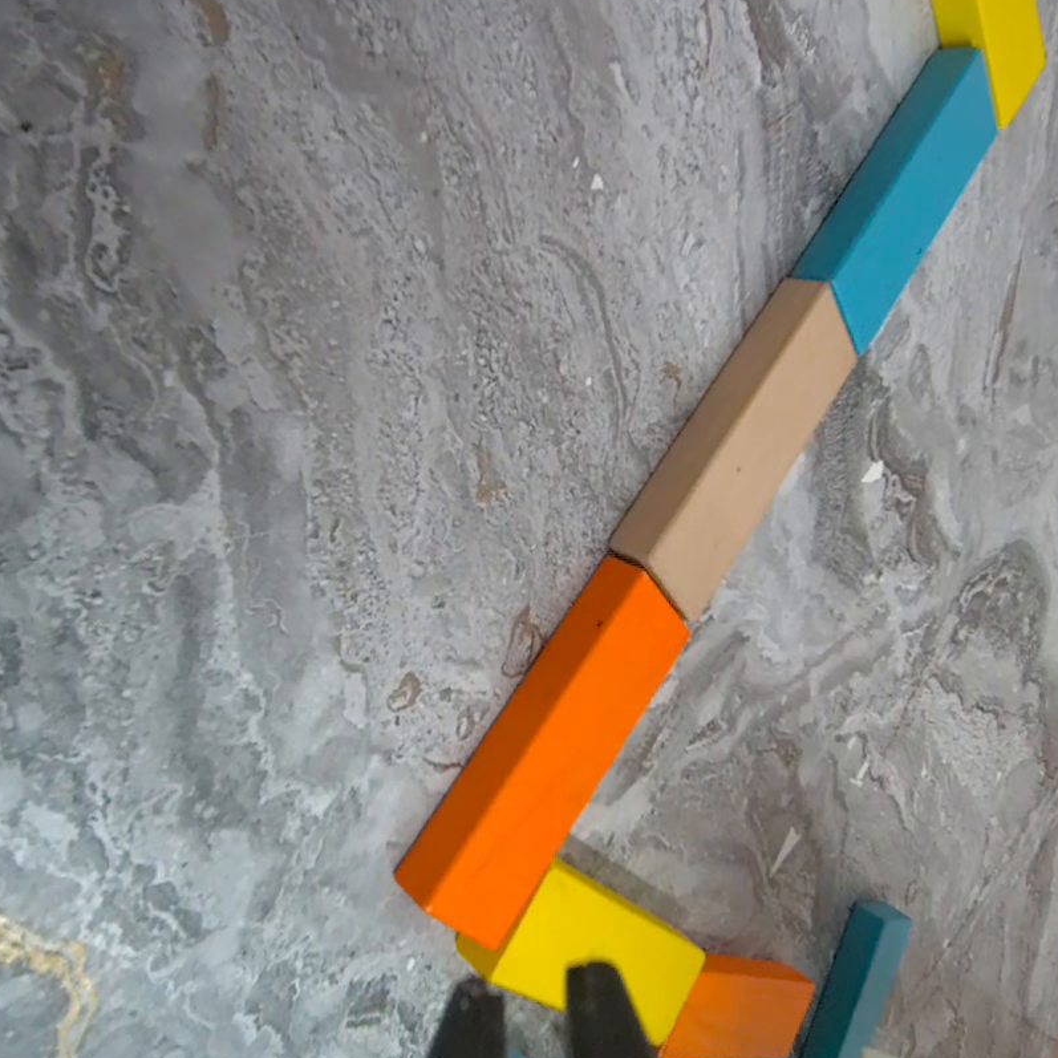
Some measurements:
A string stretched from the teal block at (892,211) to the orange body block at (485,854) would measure 195 mm.
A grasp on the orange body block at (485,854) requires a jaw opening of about 30 mm.
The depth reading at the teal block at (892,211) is 253 mm.
